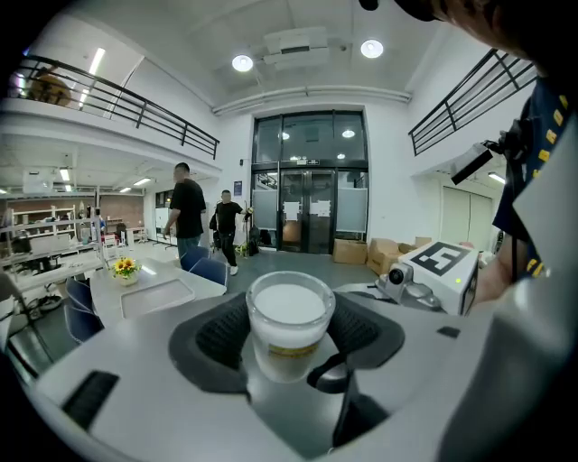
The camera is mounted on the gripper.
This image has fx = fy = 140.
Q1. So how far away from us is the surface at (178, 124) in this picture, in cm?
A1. 240.9

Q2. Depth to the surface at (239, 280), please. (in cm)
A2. 239.1

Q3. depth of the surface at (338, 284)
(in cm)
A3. 231.6

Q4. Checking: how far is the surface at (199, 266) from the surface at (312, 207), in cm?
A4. 336.5

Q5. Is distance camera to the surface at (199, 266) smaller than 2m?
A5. Yep

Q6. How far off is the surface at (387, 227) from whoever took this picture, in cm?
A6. 320.2

